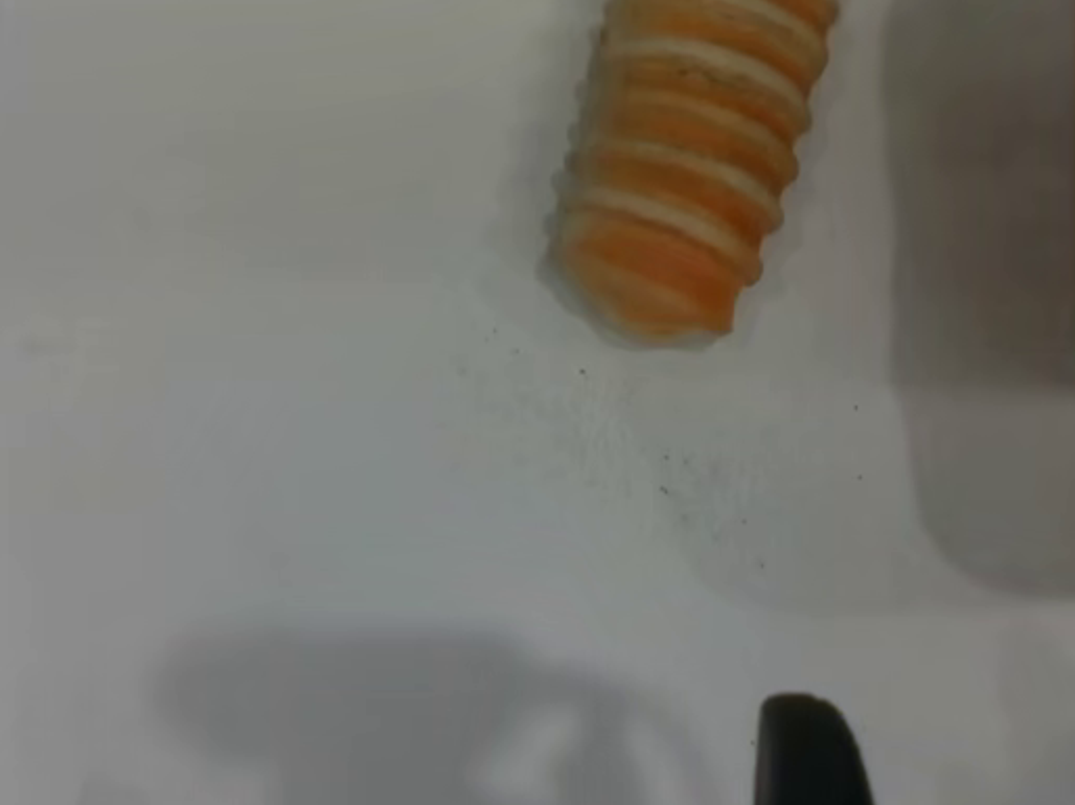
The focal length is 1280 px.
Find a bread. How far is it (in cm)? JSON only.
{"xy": [693, 149], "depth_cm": 30.3}
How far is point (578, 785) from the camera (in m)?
0.33
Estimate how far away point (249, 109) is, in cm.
35.1
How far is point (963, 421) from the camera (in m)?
0.37
